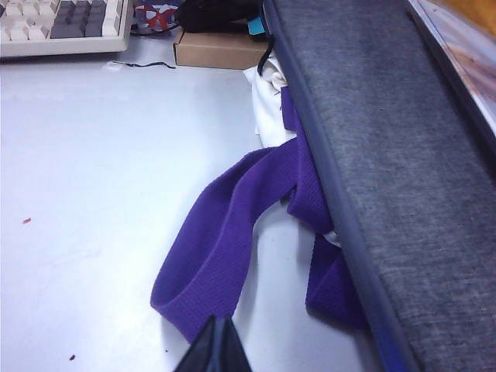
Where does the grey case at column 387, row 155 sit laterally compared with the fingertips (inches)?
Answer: Right: 3.4 in
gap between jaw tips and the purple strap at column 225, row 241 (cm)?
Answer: 11.6 cm
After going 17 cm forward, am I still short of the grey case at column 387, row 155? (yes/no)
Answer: No
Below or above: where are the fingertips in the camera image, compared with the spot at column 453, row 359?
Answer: Above
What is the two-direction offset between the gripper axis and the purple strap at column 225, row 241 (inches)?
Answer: Left: 0.4 in, then down: 2.3 in
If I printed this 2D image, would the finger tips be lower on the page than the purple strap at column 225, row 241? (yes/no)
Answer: Yes
